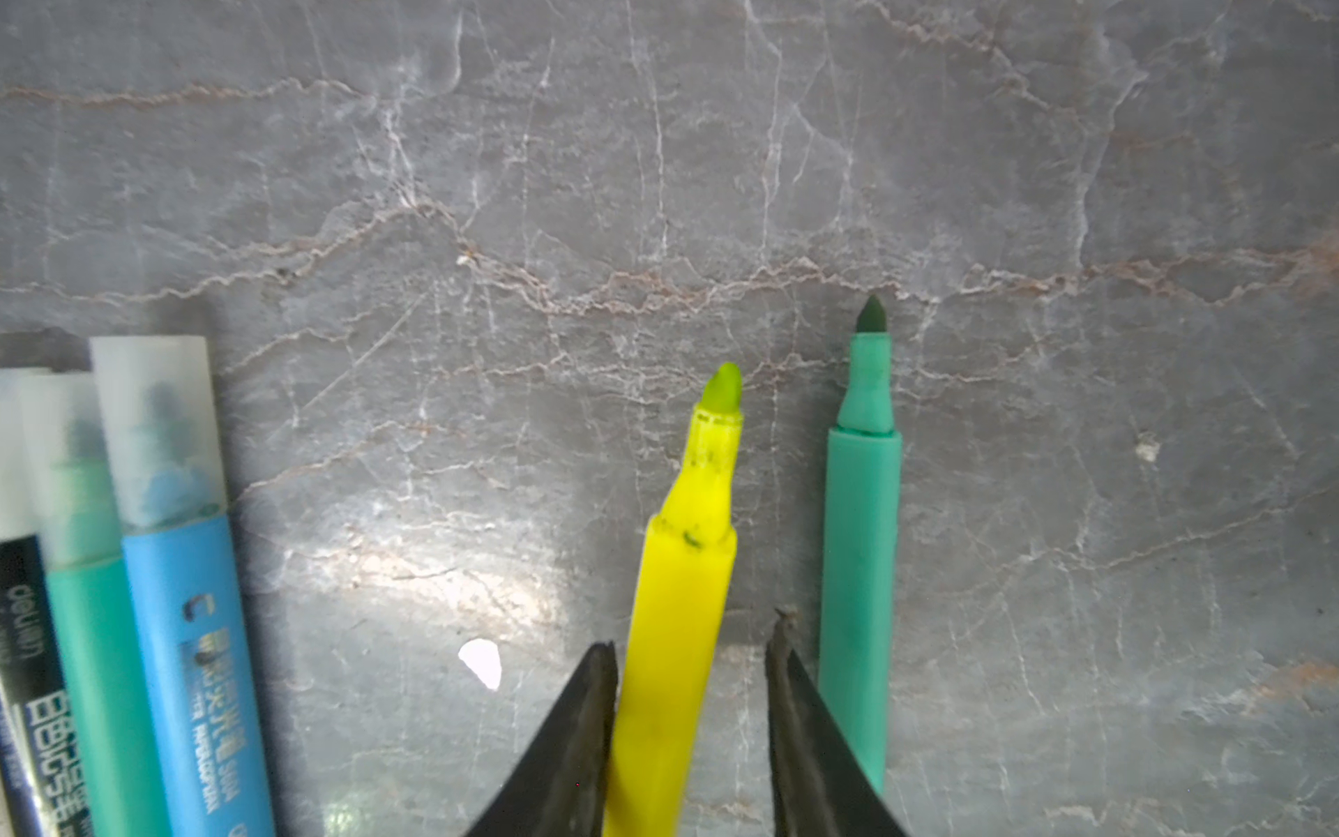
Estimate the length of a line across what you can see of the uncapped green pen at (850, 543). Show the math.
Real size ≈ 1.4 cm
Opposite edges: (824, 542), (896, 545)
Size in pixels = √((896 - 824)² + (545 - 542)²) = 72 px
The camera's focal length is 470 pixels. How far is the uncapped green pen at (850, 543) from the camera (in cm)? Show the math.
Depth = focal length · real size / size in pixels = 470 · 1.4 / 72 = 9.1 cm
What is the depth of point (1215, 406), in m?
0.111
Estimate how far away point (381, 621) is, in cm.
10.9
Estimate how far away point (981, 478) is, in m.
0.111
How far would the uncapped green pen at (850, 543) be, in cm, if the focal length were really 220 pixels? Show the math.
Depth = focal length · real size / size in pixels = 220 · 1.4 / 72 = 4.3 cm
